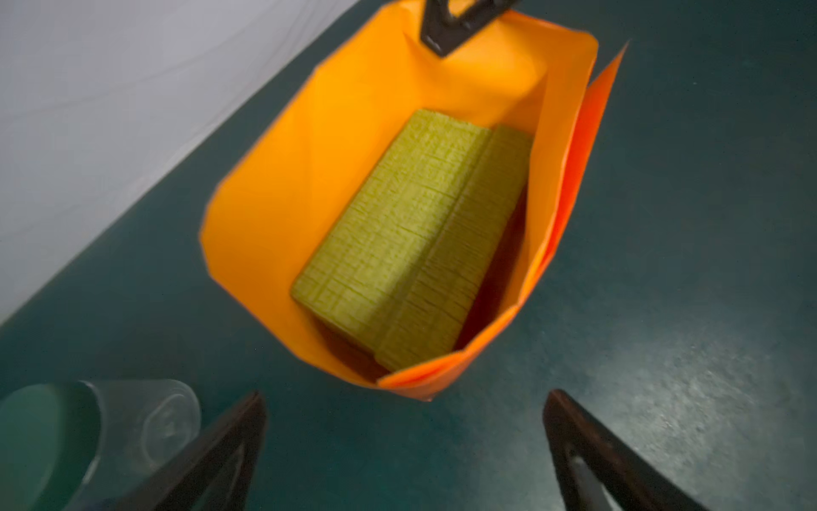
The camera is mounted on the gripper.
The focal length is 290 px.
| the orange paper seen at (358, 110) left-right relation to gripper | left |
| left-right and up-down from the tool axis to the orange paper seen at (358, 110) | left 1 inch, then up 3 inches |
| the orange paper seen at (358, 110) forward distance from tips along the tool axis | 5 inches |
